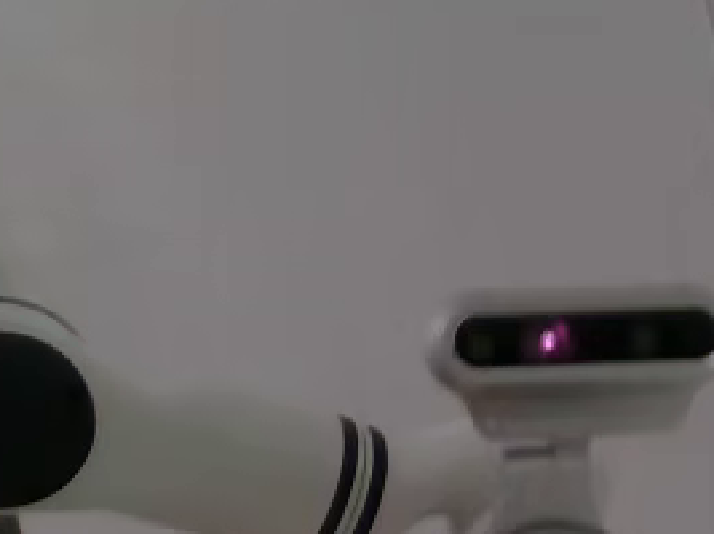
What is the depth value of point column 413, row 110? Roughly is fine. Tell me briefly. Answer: About 0.84 meters from the camera.
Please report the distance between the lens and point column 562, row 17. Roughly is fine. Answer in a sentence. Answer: The depth is 0.83 meters.
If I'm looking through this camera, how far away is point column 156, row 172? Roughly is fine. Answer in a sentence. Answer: The depth is 0.85 meters.
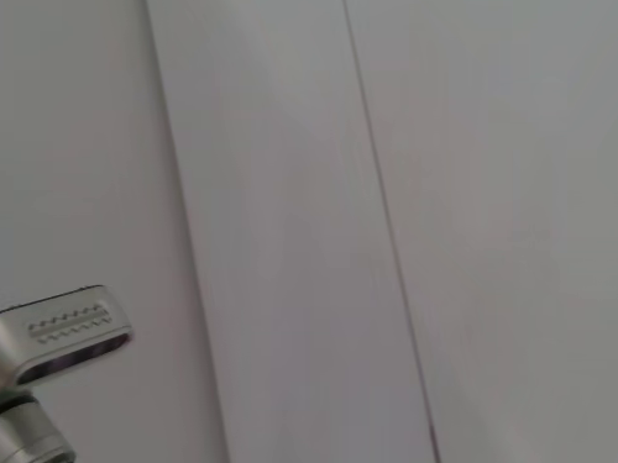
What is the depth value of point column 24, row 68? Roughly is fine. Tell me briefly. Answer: About 0.97 meters from the camera.
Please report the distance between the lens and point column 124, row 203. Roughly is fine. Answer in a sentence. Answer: The depth is 1.00 meters.
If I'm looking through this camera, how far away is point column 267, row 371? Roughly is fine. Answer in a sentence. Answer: The depth is 0.88 meters.
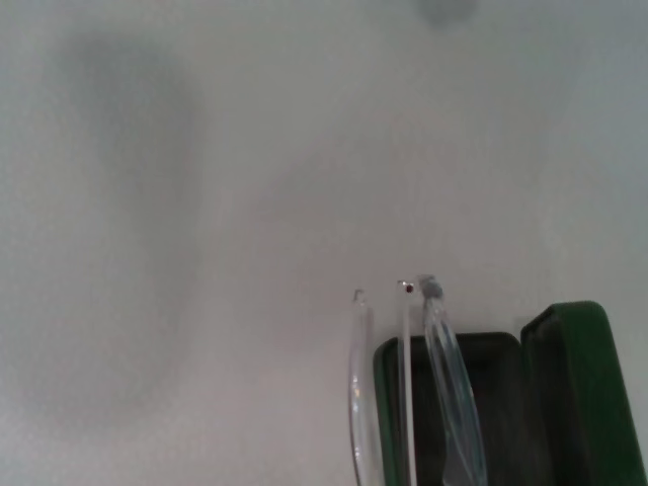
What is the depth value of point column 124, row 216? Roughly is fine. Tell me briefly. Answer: About 0.27 meters from the camera.
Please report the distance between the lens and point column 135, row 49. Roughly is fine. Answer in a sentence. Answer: The depth is 0.30 meters.
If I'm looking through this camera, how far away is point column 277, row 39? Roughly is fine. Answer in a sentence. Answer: The depth is 0.32 meters.
